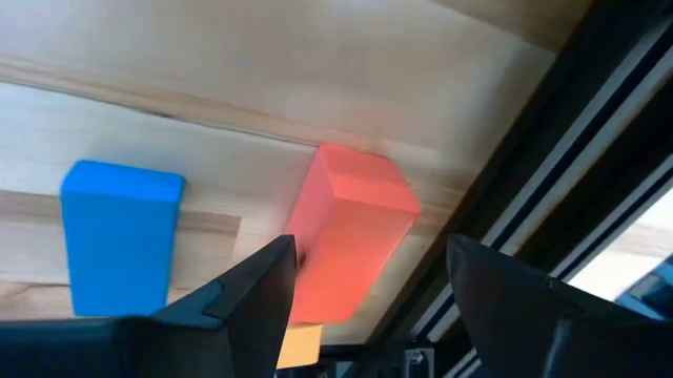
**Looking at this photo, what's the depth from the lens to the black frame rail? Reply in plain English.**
As far as I can tell, the black frame rail is 4.9 inches from the camera.

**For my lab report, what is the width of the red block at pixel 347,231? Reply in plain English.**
The red block at pixel 347,231 measures 1.5 inches across.

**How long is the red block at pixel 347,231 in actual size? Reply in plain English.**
At its longest, the red block at pixel 347,231 measures roughly 2.7 inches.

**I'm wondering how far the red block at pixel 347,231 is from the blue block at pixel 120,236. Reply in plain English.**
A string stretched from the blue block at pixel 120,236 to the red block at pixel 347,231 would measure 2.6 inches.

